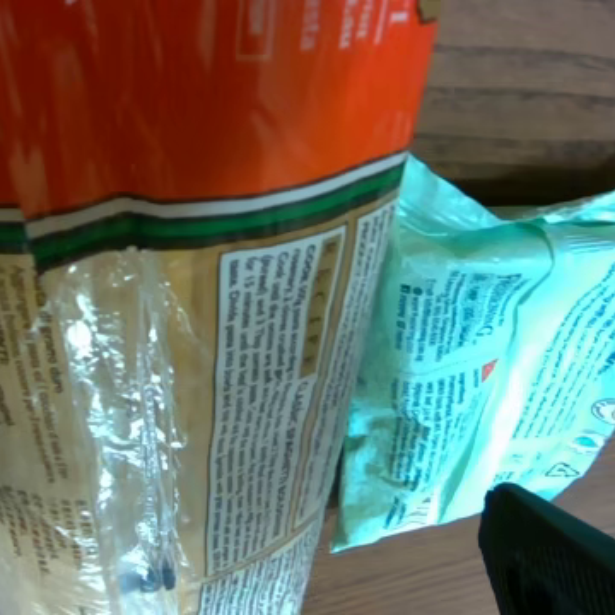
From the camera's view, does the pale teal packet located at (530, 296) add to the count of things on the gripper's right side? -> yes
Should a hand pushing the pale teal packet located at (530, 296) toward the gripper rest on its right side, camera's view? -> yes
